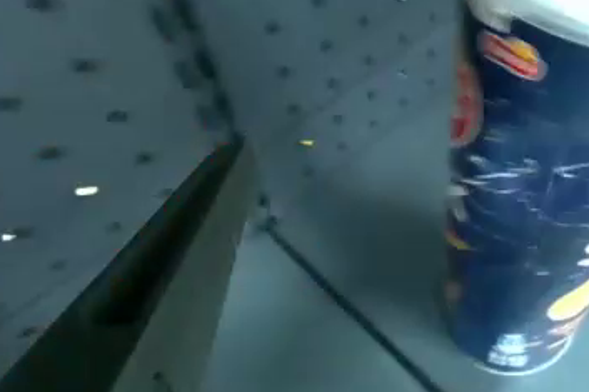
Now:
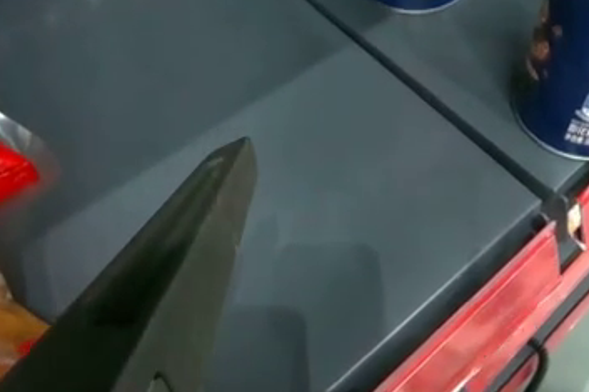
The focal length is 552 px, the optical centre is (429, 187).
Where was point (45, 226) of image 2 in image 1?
out of view
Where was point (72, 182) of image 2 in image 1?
out of view
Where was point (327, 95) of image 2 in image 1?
out of view
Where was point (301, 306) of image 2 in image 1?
out of view
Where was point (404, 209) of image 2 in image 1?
out of view
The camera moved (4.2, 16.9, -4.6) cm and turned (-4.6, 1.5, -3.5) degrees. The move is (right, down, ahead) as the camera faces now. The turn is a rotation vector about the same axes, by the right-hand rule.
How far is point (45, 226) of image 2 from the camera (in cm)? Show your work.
Same point in image 1: out of view, so can't triangulate
Depth by eye: about 22.5 cm
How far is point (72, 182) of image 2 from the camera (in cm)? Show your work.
Same point in image 1: out of view, so can't triangulate
Depth by eye: about 23.6 cm
